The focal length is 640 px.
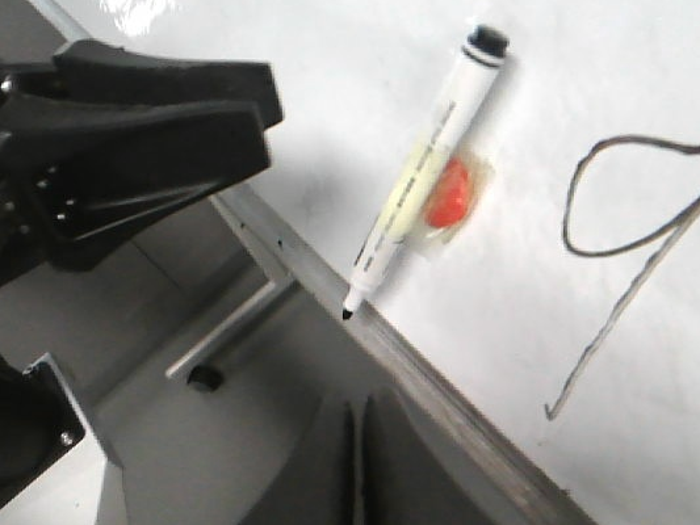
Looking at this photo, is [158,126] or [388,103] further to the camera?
[388,103]

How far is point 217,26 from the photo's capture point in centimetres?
38.1

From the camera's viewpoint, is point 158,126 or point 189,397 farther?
point 189,397

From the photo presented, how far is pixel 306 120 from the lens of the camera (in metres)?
0.330

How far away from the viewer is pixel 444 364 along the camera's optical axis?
11.06 inches

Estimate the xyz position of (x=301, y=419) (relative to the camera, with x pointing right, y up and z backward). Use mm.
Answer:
(-97, -314, -1287)

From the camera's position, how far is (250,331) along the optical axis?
4.659ft

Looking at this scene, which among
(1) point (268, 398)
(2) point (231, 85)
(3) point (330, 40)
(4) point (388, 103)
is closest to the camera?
(2) point (231, 85)

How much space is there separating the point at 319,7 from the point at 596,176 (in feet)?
0.537

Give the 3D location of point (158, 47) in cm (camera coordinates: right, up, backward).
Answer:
(-12.8, 14.4, -43.4)

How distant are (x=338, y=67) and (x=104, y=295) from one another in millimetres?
1063

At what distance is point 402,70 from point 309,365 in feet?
3.583

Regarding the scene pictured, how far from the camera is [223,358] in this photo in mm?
1412

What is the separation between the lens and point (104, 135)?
18.4 cm

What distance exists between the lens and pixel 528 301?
246mm

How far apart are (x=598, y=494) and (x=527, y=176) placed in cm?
11.9

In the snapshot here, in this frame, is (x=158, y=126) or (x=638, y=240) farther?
(x=638, y=240)

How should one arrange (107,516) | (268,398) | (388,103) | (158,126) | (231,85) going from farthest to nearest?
(268,398)
(107,516)
(388,103)
(231,85)
(158,126)

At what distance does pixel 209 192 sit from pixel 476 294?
12.1 centimetres

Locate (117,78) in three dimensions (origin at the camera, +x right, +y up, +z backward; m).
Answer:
(-0.076, 0.060, -0.212)

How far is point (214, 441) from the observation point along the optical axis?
4.367 ft

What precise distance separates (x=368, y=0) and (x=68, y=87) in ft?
0.450

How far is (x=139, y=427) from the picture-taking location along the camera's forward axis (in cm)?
140.3
